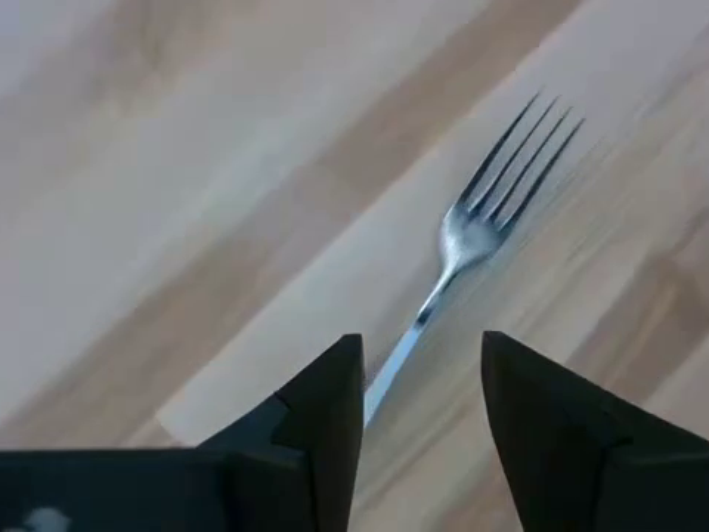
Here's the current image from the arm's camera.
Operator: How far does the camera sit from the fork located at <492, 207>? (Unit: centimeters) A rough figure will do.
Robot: About 19 cm from the camera.
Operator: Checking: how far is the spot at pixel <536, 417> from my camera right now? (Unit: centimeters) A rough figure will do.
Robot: Depth: 8 cm.
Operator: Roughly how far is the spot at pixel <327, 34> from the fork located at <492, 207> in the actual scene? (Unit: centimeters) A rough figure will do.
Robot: My estimate is 10 cm.
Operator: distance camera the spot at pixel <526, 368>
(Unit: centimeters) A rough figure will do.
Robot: Around 8 cm.
